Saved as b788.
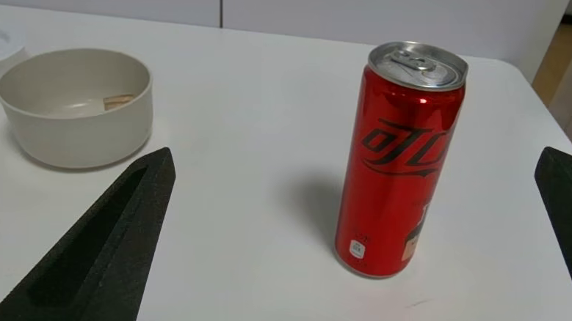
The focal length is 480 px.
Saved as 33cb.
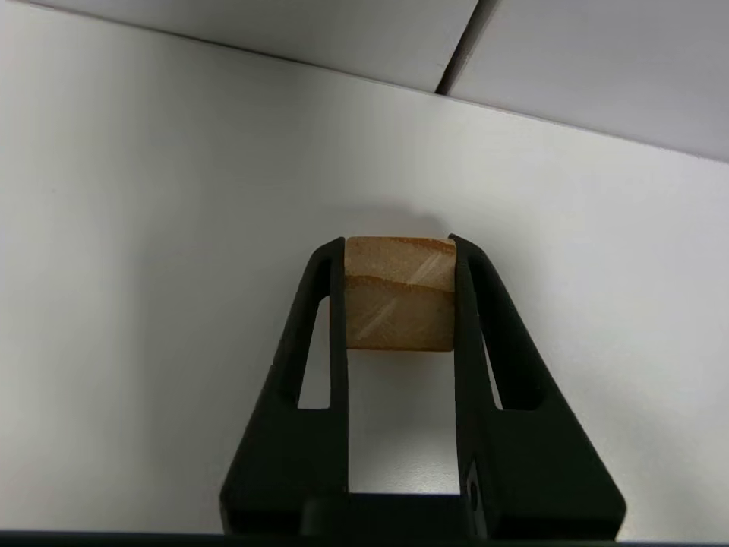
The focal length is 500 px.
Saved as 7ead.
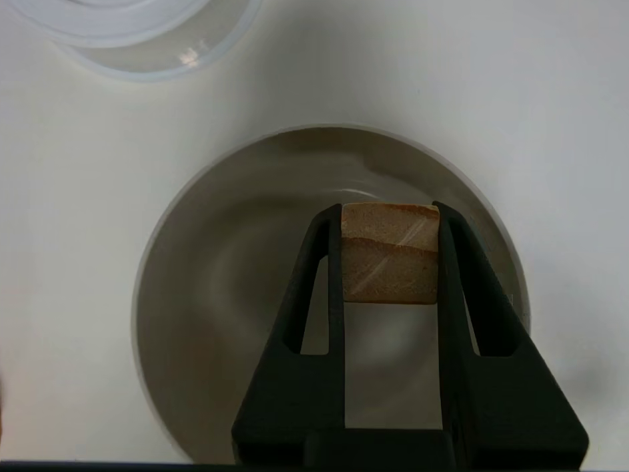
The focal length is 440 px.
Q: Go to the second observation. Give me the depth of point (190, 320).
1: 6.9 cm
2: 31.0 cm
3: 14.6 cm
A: 3
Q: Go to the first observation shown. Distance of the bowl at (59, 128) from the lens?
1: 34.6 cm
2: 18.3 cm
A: 1
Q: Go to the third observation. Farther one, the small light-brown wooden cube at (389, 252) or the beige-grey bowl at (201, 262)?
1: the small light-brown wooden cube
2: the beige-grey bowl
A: 2
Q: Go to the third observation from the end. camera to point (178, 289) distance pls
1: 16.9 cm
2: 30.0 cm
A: 2
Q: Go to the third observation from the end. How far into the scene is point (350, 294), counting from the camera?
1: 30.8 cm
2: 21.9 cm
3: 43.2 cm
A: 1
